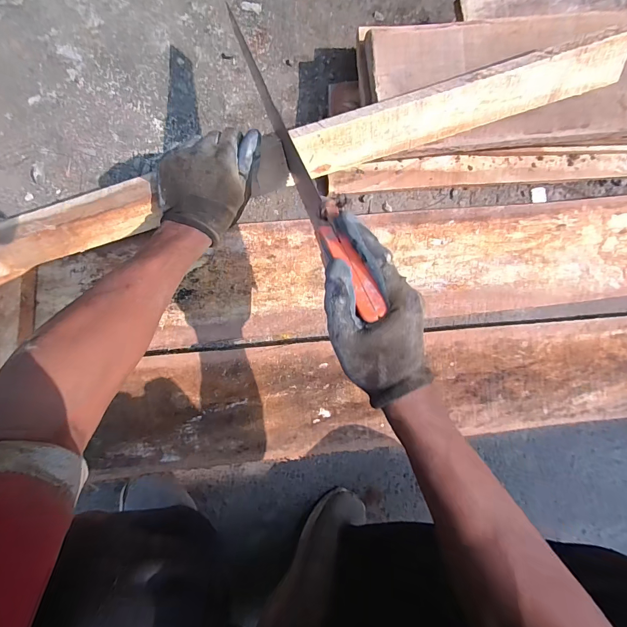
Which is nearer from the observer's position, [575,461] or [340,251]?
[340,251]

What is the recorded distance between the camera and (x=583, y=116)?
506mm

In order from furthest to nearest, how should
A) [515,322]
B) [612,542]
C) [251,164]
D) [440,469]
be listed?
[612,542] > [515,322] > [251,164] > [440,469]

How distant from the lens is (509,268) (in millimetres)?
620

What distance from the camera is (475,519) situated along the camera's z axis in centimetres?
28.4

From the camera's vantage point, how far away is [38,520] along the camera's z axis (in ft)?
0.615

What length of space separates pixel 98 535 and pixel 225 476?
1.256ft

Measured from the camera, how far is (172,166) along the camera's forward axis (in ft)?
1.184

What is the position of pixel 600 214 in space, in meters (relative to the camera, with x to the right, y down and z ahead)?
(0.484, -0.173, 0.640)

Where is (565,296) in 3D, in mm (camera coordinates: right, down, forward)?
(421, -33, 640)

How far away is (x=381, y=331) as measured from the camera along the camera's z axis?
0.287 metres

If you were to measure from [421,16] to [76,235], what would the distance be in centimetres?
63.0

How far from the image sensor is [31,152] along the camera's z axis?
48.1 centimetres

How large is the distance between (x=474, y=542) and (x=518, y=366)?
1.423 feet

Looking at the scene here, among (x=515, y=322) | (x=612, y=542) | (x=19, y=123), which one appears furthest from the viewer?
(x=612, y=542)

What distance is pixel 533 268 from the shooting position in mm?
626

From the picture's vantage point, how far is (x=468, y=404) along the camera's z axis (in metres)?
0.628

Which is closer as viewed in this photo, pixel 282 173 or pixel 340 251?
pixel 340 251

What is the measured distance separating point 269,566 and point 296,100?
0.741 metres

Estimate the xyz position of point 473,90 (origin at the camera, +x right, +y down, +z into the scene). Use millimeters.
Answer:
(184, -262, 415)

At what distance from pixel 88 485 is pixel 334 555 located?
0.388 metres

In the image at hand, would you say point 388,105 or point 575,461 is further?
point 575,461

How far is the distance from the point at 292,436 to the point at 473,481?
0.328 metres
